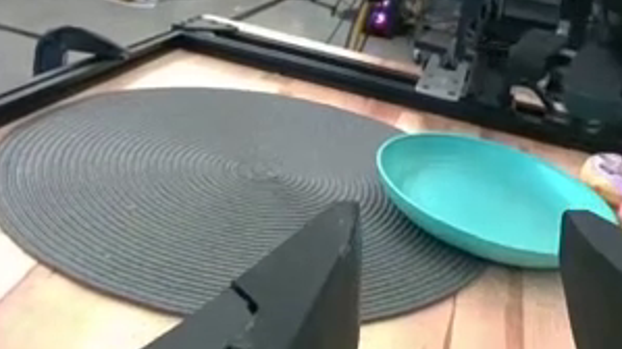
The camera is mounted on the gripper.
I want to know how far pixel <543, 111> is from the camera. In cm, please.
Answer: I'd estimate 75.5 cm.
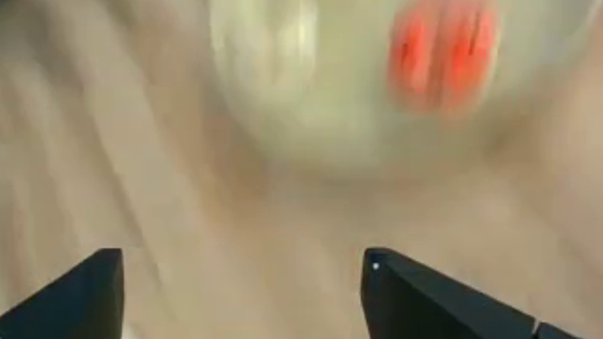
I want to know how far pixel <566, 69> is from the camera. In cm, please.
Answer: I'd estimate 27.4 cm.
